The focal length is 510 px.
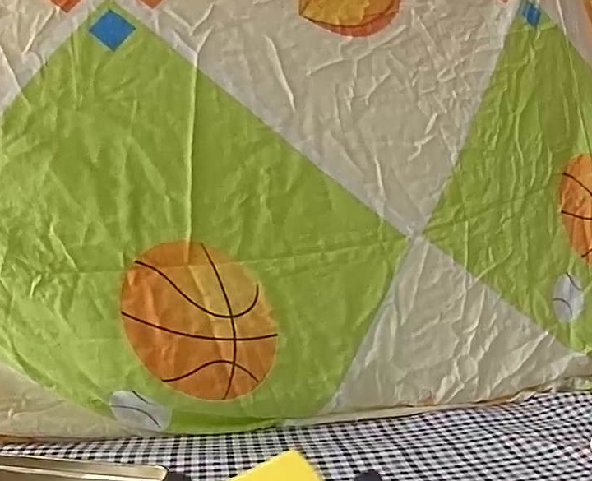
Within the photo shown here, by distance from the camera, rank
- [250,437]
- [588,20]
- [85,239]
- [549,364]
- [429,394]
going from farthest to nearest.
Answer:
[588,20] > [549,364] > [429,394] > [250,437] > [85,239]

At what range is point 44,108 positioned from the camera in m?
0.443

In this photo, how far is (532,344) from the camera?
59.1 centimetres

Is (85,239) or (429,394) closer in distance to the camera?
(85,239)

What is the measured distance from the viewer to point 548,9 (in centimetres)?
64.5

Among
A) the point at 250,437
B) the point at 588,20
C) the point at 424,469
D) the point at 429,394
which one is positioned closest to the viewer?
the point at 424,469

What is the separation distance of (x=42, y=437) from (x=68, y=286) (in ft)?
0.567

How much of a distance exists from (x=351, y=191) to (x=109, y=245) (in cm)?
25.2

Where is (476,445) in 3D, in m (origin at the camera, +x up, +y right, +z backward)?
(-0.200, 0.188, -0.457)

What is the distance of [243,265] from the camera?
493mm

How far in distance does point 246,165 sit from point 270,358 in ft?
0.644

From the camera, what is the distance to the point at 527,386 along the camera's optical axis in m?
0.586

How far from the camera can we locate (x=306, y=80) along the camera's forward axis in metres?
0.526

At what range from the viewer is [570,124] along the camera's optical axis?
25.07 inches

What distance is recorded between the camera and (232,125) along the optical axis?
49.9 cm

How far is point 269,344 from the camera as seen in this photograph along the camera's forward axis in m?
0.496

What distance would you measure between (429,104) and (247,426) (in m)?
0.421

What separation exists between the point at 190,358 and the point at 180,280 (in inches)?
3.00

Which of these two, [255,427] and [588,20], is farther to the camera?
[588,20]

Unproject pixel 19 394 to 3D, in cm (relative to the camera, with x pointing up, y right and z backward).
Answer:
(-14.6, -28.7, -44.4)

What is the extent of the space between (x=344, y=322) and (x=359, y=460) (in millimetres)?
147

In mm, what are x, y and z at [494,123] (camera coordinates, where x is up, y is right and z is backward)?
(158, 248, -595)

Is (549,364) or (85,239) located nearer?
(85,239)
